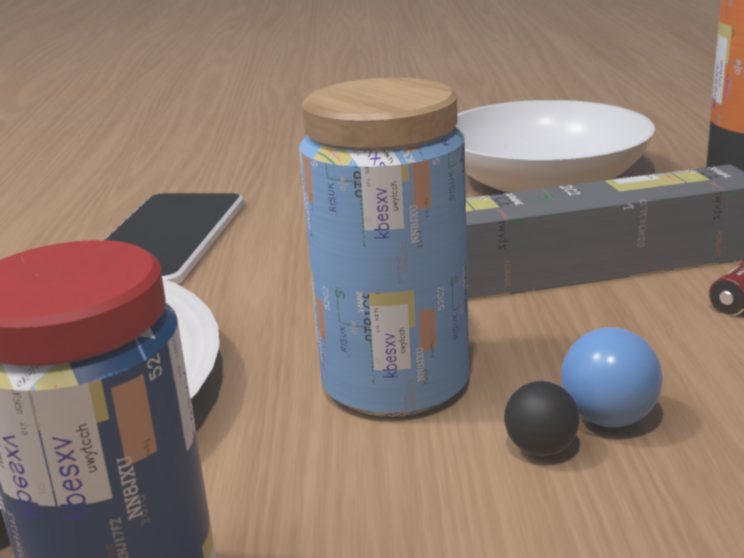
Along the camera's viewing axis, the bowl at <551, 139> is 76 centimeters out.
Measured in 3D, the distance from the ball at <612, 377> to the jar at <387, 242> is 11 centimeters.
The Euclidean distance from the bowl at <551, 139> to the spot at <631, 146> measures 12 centimeters.
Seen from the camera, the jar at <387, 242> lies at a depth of 39 centimeters.
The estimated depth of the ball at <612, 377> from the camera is 39 centimeters.
